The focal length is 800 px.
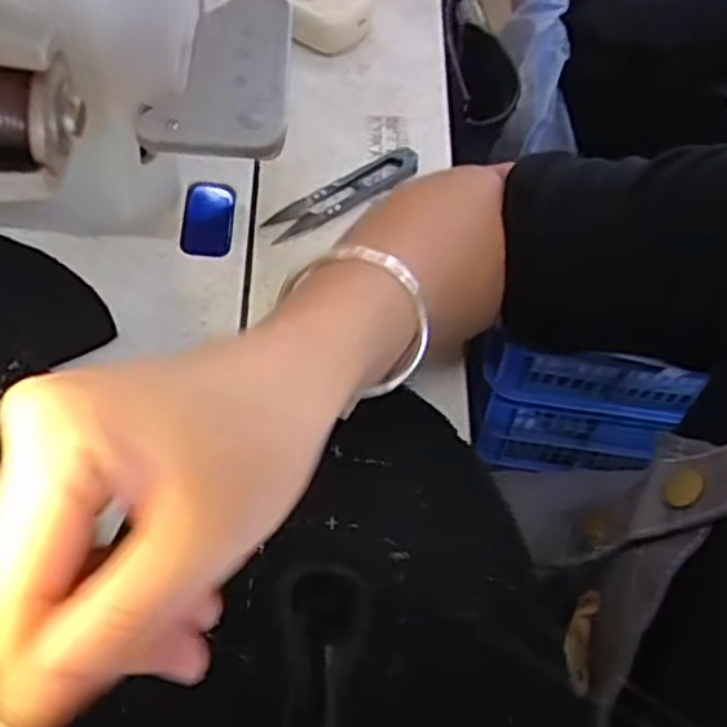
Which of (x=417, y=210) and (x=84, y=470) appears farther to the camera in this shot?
(x=417, y=210)

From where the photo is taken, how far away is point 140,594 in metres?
0.181

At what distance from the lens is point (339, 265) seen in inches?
11.52

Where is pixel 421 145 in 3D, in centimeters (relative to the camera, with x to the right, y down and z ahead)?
(3.6, -13.5, 49.4)

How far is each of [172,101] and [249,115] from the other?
0.037 meters

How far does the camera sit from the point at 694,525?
0.282 metres

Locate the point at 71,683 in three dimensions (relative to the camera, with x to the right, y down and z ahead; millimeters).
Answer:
(-65, 71, 178)

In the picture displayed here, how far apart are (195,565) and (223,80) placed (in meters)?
0.280

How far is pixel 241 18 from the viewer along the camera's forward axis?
41.5 cm

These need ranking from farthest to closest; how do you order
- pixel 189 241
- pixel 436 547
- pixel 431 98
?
pixel 431 98 → pixel 189 241 → pixel 436 547

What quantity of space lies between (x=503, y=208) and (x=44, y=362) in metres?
0.234

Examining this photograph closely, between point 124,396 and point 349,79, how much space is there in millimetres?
390

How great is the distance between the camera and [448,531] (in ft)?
1.086

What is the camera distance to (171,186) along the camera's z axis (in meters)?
0.458

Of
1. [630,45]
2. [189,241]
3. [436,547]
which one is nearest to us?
[436,547]

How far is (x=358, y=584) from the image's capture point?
31.2cm

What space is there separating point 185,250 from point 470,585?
0.807 feet

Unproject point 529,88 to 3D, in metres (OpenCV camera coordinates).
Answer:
(0.157, -0.260, 0.752)

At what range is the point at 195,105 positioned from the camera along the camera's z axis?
0.378 meters

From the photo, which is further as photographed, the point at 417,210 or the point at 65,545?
the point at 417,210

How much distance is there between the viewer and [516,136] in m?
0.714

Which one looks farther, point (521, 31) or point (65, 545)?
point (521, 31)

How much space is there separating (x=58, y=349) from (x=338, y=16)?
0.941 ft
